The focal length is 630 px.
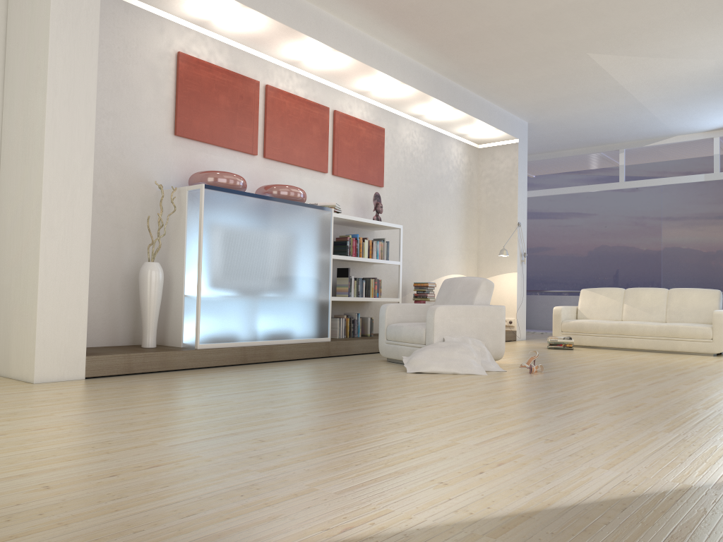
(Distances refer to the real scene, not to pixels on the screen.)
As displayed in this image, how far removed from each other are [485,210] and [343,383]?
6.50 metres

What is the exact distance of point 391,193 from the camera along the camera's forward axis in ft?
28.1

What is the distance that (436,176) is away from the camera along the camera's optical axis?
946 centimetres

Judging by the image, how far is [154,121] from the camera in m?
5.72

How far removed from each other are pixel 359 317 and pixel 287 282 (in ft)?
5.01

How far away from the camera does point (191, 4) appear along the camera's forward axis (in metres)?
5.65

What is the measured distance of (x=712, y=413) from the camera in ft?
11.8

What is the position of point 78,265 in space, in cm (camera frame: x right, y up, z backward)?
(-200, 4, -442)

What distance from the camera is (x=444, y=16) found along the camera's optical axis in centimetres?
654

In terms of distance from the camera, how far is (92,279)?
17.2 ft

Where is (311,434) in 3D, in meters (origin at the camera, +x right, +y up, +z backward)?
(-0.23, -0.73, -2.81)

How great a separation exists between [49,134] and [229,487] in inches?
129

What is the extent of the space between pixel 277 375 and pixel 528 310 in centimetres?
980

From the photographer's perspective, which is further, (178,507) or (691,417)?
(691,417)

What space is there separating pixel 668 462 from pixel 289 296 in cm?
412

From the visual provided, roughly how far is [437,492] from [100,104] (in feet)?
15.2

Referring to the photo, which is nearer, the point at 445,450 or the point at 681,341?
the point at 445,450

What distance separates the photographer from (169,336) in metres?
5.49

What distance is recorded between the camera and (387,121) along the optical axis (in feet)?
27.9

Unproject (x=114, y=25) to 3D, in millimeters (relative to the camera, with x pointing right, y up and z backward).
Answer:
(-2135, 2129, -5417)

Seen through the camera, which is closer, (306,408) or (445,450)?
(445,450)

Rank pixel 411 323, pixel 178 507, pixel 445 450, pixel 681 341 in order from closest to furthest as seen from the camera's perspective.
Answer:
pixel 178 507 → pixel 445 450 → pixel 411 323 → pixel 681 341

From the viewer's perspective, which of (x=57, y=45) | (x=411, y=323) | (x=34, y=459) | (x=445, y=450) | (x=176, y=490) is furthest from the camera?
(x=411, y=323)
